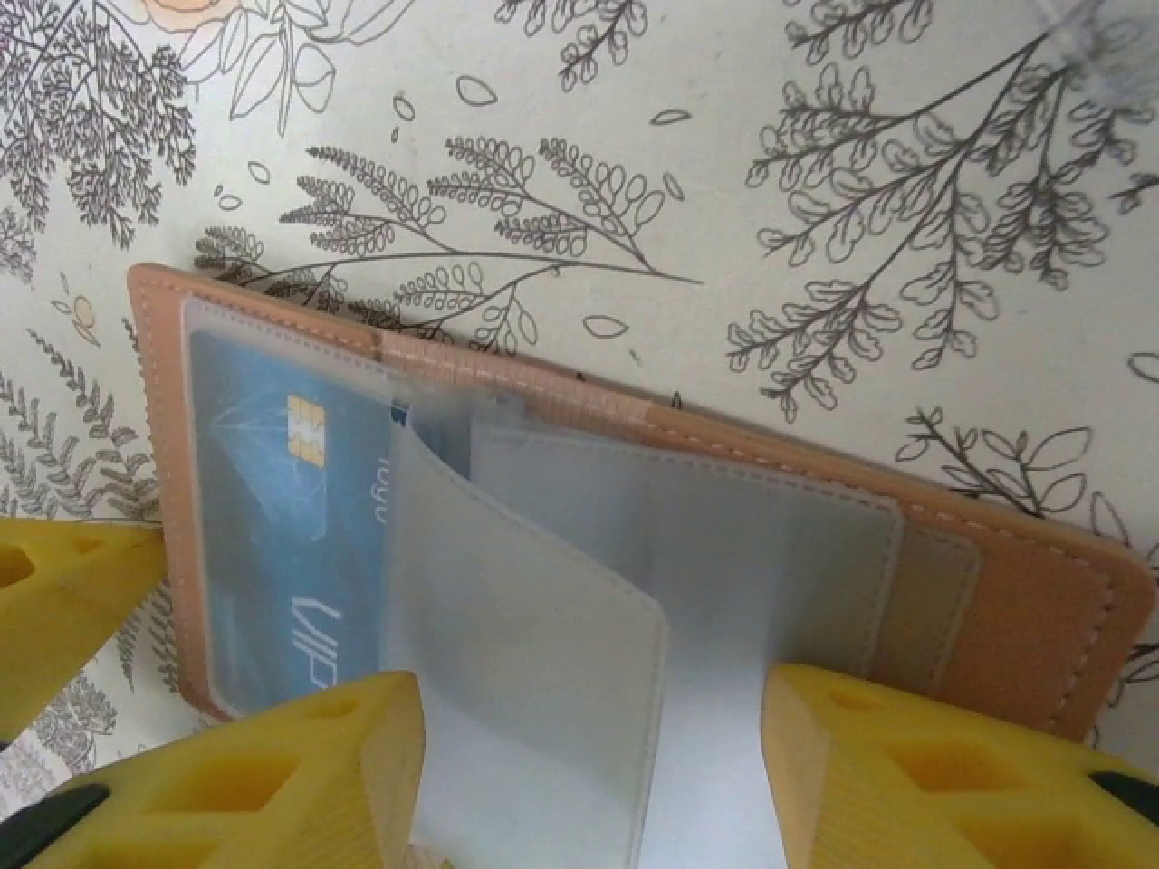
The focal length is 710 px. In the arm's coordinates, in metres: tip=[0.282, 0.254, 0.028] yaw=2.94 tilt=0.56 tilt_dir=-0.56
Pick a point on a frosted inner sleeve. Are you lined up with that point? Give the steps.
Frosted inner sleeve: pixel (526, 634)
Where the gripper would land: (615, 679)
Offset right in the picture ≈ -0.012 m
Offset up in the picture ≈ 0.007 m
Picture right, in the arm's axes = (cos(yaw), sin(yaw)) = (cos(2.94), sin(2.94)) = (-0.980, 0.200)
Picture up, in the arm's axes = (-sin(yaw), cos(yaw)) = (-0.200, -0.980)
Move = offset right · picture right + offset up · picture up = -0.012 · (-0.980, 0.200) + 0.007 · (-0.200, -0.980) = (0.010, -0.009) m
New position = tip + move = (0.282, 0.254) + (0.010, -0.009) = (0.292, 0.245) m
Distance to move = √(0.010² + (-0.009)²) = 0.013 m
Lined up (within 0.02 m)? 0.013 < 0.02, so yes
